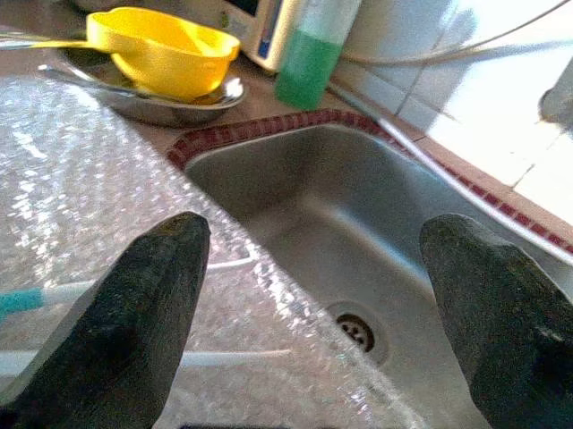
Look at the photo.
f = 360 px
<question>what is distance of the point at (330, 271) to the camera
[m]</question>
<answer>about 0.468 m</answer>
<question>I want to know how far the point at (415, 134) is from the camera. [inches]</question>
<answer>about 19.6 in</answer>
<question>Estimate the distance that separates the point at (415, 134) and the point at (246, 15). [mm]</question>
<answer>about 269 mm</answer>
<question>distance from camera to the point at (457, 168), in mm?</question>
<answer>about 453 mm</answer>
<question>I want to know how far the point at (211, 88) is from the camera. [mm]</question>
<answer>about 327 mm</answer>
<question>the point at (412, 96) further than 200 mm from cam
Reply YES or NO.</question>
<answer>YES</answer>
